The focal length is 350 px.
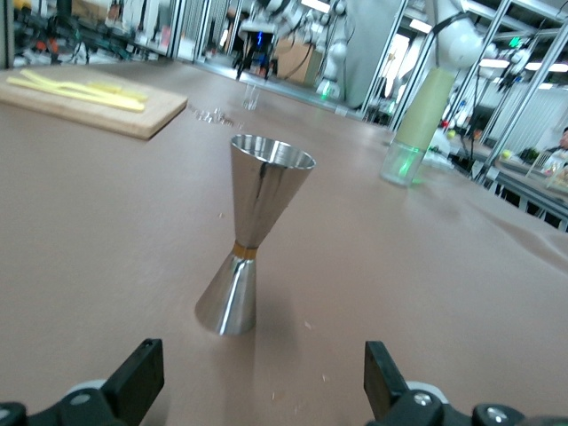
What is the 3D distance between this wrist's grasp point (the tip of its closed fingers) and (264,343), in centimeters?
5.3

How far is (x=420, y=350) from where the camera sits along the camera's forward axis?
0.254 meters

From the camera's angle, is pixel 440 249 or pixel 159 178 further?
pixel 440 249

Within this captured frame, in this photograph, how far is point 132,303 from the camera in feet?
0.685

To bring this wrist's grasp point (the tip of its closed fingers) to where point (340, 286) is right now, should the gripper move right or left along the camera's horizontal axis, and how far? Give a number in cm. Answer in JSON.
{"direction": "right", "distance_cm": 5.7}

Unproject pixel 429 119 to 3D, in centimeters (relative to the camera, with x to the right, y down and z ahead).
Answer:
(28.1, -19.3, 67.8)

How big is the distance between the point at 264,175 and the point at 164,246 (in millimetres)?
145

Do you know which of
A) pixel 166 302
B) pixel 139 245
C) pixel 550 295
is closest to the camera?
pixel 166 302

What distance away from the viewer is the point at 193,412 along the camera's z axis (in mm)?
160

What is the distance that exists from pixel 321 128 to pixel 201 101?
0.414 metres

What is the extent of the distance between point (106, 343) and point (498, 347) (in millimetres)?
298

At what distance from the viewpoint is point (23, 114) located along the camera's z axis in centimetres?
43.6

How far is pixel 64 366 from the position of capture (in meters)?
0.160

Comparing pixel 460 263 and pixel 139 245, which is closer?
pixel 139 245

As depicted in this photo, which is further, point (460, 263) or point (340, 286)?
point (460, 263)

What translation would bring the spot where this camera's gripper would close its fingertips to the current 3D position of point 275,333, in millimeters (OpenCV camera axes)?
(3, 14, 60)

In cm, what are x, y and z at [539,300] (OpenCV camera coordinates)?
(30.1, 10.0, 40.7)

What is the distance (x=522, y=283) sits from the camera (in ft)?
1.438

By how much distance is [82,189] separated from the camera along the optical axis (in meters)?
0.313

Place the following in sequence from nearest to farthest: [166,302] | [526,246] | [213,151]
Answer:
1. [166,302]
2. [213,151]
3. [526,246]

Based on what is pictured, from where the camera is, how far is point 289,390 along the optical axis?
18.7 cm

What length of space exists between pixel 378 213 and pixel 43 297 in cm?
43.0

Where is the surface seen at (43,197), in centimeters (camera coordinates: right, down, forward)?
(-20.1, -1.6, 28.1)

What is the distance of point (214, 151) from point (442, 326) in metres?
0.405

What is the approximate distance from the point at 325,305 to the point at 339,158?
1.859 feet

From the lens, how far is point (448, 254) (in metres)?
0.453

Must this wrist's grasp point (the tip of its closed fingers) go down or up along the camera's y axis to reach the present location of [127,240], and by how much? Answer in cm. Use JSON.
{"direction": "up", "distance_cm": 4.4}
